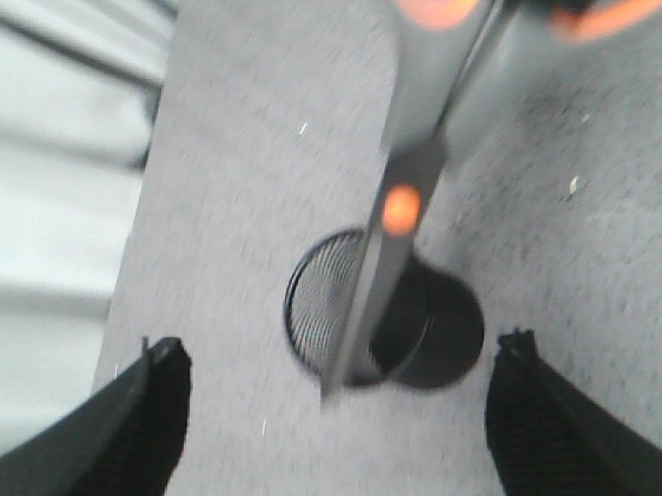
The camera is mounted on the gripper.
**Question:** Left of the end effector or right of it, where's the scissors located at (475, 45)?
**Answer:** right

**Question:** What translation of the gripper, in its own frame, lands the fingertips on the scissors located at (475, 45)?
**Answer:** 3.5cm right, 6.1cm up, 5.3cm forward

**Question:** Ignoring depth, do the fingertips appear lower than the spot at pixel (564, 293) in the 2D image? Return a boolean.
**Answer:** True

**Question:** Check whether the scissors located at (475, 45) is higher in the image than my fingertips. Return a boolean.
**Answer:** True

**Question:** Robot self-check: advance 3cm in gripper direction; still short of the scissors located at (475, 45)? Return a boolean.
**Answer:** True

